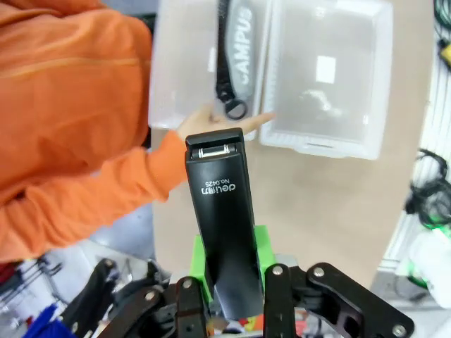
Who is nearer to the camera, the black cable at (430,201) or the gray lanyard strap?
the gray lanyard strap

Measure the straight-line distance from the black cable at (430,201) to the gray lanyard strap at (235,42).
64.4 cm

